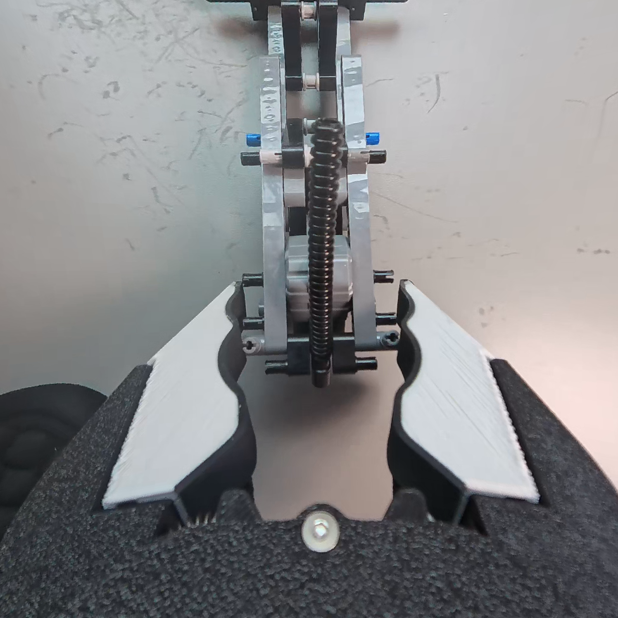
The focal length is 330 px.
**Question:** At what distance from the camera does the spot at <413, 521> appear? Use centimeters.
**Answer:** 5.4 cm from the camera.

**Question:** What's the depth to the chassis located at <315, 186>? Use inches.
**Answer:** About 3.3 in from the camera.

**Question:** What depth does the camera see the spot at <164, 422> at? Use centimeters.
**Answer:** It's about 7.5 cm away.

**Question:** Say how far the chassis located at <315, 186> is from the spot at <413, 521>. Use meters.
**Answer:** approx 0.074 m

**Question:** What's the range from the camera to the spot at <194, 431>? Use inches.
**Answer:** Approximately 2.8 in.

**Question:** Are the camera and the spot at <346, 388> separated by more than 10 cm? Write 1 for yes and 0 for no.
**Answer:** 1

